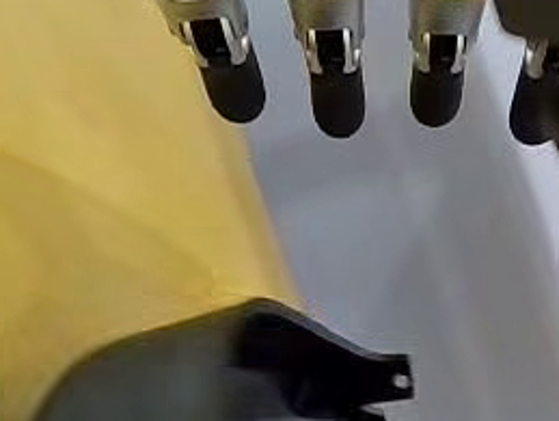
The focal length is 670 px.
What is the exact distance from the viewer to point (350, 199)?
2.093ft

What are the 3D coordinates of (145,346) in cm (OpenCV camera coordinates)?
(-3.4, 3.6, 17.8)

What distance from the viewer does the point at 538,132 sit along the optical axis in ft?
0.558

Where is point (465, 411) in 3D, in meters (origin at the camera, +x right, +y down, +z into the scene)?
(0.169, 0.183, 0.586)

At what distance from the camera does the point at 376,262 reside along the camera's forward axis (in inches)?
24.59

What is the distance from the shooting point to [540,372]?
58.2 cm

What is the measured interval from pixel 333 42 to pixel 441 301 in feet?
1.541

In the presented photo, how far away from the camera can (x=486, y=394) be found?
1.922 feet

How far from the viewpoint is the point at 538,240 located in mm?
606

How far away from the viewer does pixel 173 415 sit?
0.529 ft

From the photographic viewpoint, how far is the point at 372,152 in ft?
2.102

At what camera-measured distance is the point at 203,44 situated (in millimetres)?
163

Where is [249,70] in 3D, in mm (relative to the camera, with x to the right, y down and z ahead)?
(-7, -35, 178)
